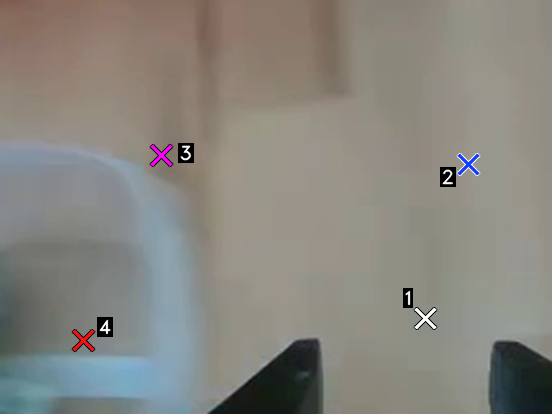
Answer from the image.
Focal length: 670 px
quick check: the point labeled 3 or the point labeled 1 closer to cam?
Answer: The point labeled 1.
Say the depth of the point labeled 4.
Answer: ~206 mm.
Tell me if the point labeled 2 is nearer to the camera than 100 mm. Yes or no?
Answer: No.
